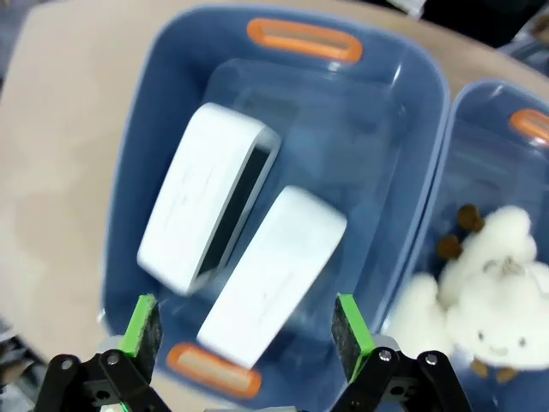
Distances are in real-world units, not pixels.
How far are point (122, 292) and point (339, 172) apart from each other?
210 mm

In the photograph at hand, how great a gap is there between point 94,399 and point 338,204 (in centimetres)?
21.8

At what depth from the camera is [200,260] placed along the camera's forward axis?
0.696ft

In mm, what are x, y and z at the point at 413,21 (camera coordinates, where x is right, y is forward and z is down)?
(124, 224, -171)

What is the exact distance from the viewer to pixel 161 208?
0.212 meters

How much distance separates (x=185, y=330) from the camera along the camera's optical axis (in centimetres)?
27.5

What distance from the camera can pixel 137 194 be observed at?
22.6 centimetres

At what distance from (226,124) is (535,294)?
0.754 feet

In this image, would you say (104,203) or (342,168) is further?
(104,203)

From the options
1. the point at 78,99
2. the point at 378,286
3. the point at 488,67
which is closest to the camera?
the point at 378,286

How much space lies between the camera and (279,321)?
20.2 centimetres

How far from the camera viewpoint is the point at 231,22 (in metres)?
0.190

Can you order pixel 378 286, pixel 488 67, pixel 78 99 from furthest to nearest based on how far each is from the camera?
pixel 78 99 > pixel 488 67 > pixel 378 286

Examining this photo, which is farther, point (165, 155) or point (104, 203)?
point (104, 203)

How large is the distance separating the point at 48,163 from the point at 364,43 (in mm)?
421

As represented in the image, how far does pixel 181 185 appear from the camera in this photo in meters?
0.206

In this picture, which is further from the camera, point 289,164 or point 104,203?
point 104,203

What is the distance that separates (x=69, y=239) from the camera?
35.5 cm

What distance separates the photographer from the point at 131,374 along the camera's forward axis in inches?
3.15

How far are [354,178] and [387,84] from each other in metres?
0.081

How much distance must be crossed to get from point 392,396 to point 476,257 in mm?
146

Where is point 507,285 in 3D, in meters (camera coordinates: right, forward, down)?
(0.149, 0.156, 0.047)

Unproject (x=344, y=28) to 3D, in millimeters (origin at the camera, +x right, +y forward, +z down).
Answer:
(43, 166, -113)
